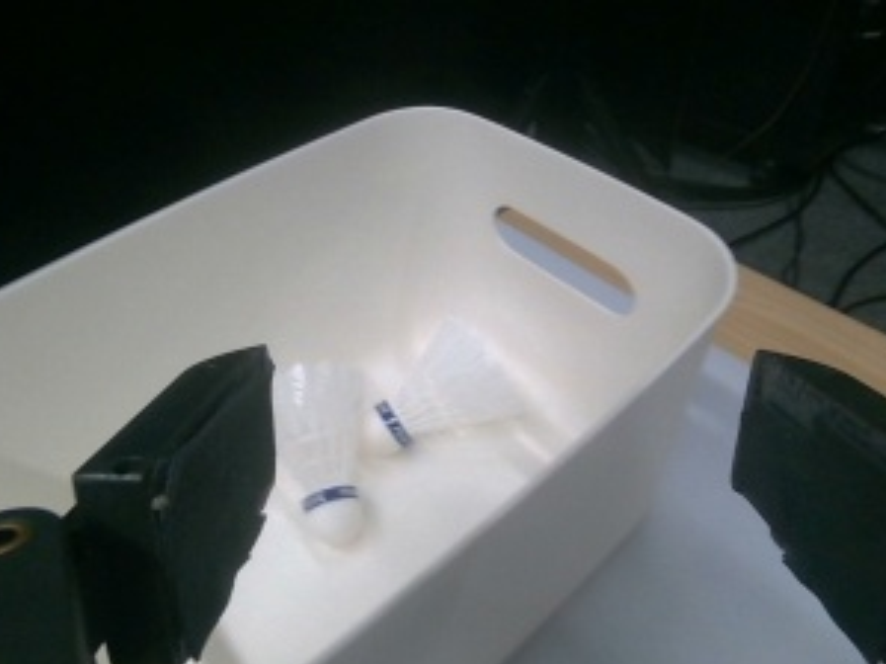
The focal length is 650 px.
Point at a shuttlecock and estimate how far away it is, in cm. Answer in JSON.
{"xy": [318, 389], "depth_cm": 30.8}
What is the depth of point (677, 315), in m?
0.246
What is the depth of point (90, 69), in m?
0.942
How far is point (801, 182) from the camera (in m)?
1.511
